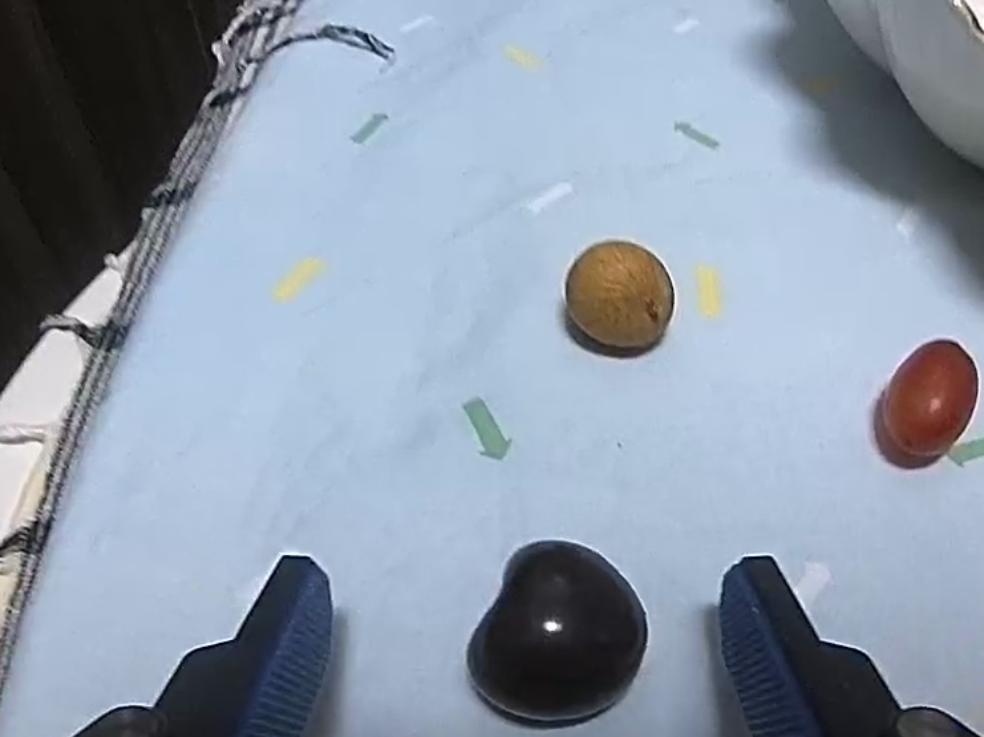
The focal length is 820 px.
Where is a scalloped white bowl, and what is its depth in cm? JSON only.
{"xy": [971, 85], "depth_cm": 16.2}
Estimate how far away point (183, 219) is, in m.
0.203
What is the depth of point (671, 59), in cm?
25.1
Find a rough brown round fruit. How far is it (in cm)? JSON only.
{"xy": [619, 298], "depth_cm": 16.4}
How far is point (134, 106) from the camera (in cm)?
47.9
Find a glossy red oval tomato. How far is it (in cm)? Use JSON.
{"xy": [927, 400], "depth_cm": 14.7}
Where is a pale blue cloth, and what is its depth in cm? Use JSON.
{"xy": [403, 205], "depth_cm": 20.6}
